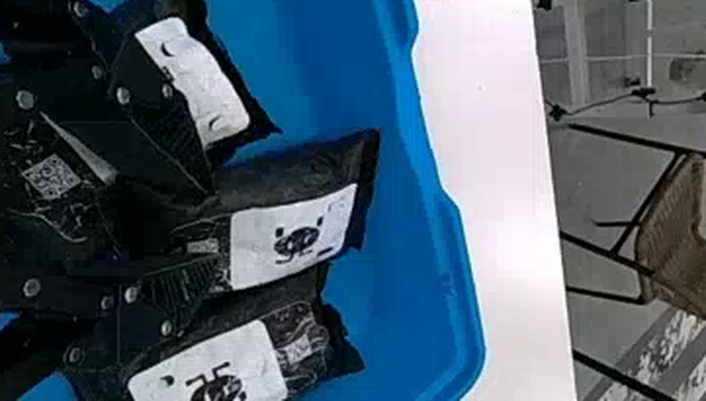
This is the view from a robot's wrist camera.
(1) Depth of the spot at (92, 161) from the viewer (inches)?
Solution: 5.9 in.
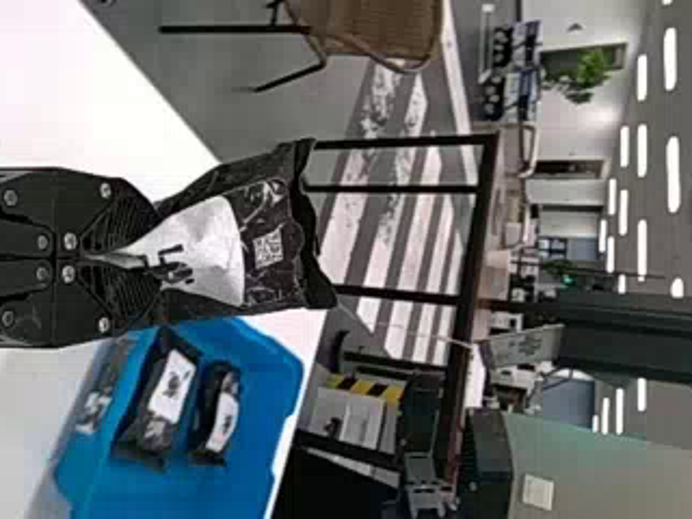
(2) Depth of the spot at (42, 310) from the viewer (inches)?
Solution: 5.3 in.
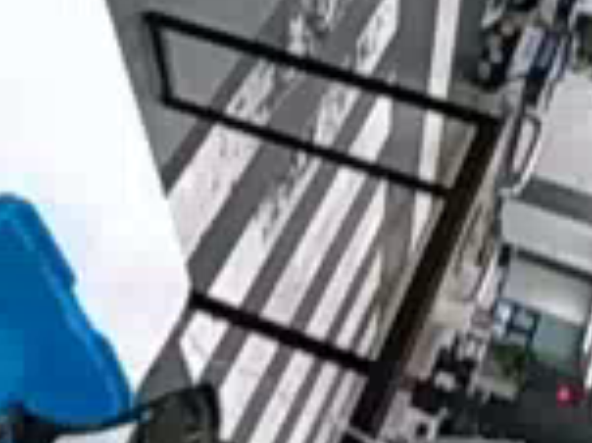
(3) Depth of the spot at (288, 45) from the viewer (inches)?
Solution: 127.5 in.
